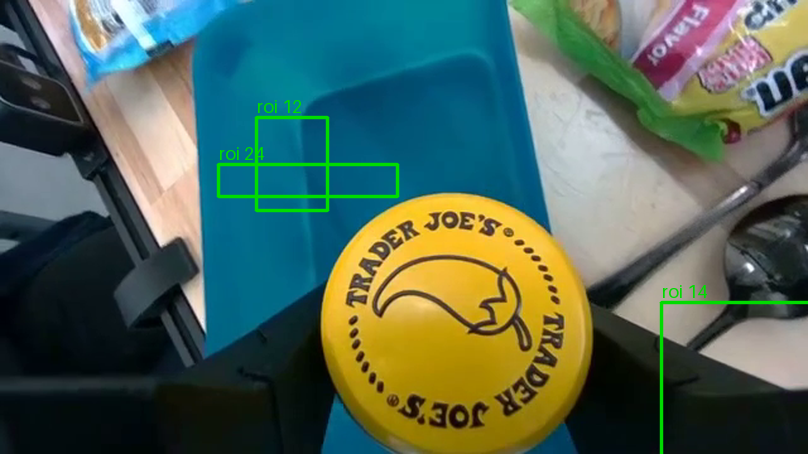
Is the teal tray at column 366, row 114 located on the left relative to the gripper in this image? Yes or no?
yes
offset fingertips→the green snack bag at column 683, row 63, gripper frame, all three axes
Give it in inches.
right: 4 in; up: 2 in; forward: 2 in
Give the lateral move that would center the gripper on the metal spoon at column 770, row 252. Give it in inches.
right: 5 in
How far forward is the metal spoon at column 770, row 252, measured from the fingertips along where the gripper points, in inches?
about 2 in
